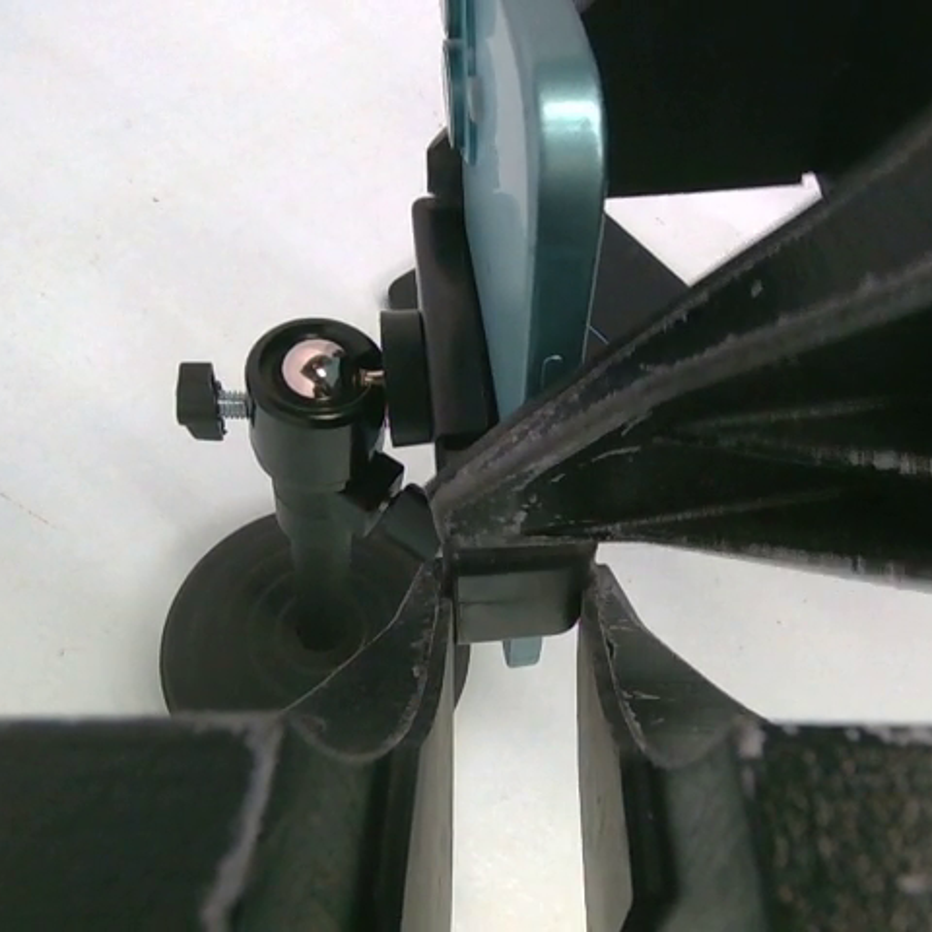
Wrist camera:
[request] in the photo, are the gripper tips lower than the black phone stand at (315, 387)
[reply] Yes.
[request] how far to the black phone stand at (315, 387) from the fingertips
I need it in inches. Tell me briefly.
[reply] 3 in from the fingertips.
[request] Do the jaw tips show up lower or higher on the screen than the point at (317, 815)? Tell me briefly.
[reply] The jaw tips are higher in the image.
